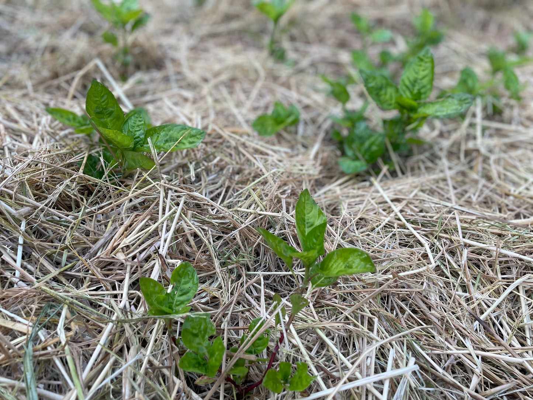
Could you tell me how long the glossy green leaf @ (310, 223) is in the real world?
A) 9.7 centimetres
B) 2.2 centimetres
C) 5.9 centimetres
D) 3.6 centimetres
C

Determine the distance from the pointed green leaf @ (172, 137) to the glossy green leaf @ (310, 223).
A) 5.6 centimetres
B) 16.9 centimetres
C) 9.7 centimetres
B

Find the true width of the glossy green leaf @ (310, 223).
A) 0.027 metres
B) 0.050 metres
A

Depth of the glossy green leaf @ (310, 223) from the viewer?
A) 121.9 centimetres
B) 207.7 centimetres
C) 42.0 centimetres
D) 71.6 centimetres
C

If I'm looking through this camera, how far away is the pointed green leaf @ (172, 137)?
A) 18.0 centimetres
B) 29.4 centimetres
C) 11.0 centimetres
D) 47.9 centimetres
D

